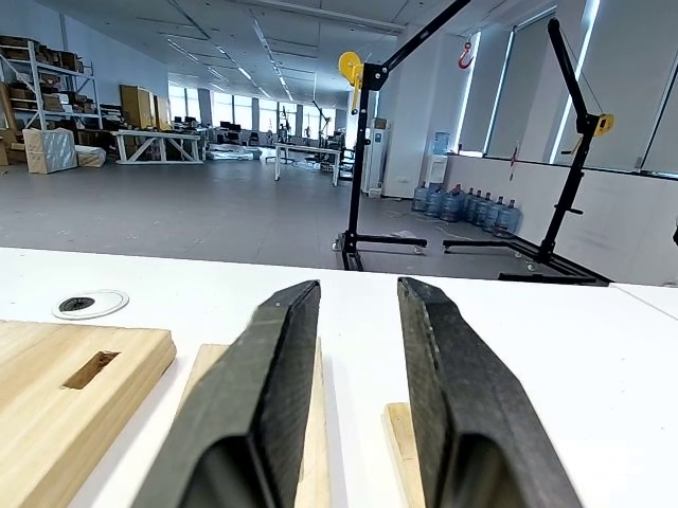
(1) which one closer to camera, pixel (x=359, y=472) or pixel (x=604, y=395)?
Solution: pixel (x=359, y=472)
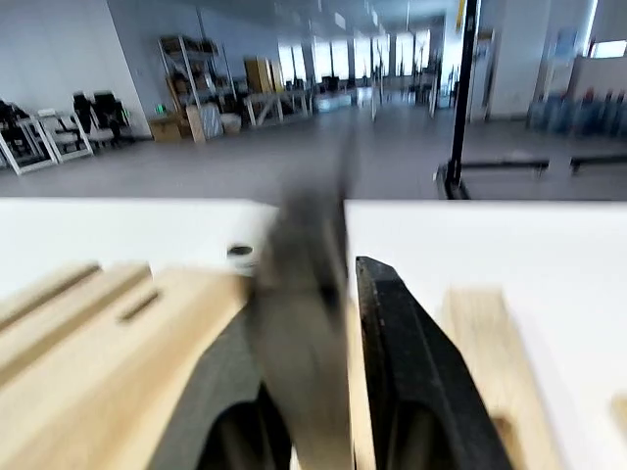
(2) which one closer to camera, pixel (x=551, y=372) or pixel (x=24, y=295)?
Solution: pixel (x=551, y=372)
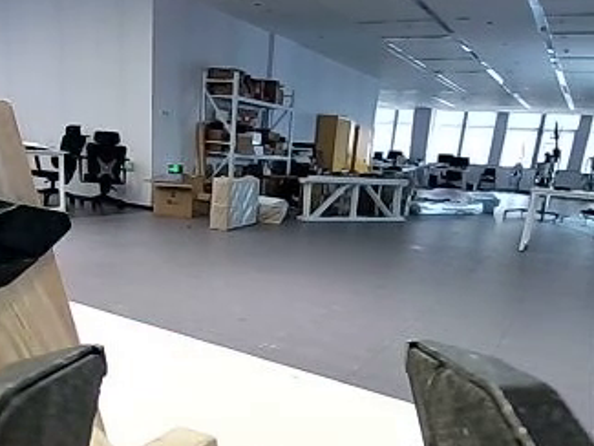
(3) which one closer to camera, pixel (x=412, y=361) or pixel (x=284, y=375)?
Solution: pixel (x=412, y=361)
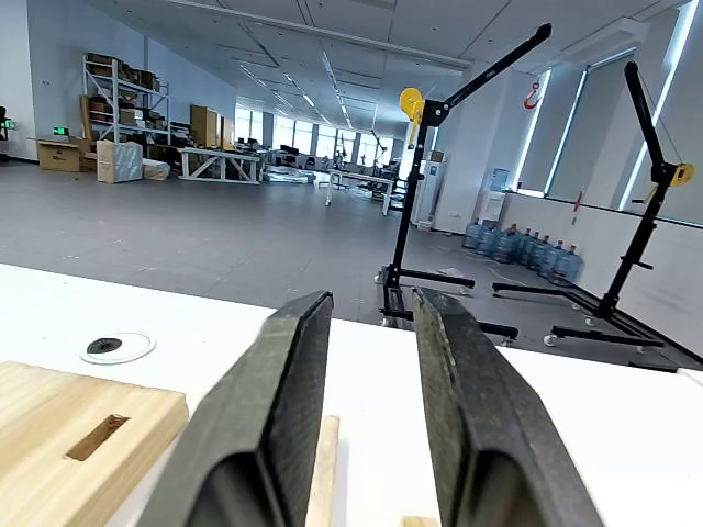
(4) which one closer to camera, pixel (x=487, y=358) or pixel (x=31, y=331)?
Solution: pixel (x=487, y=358)
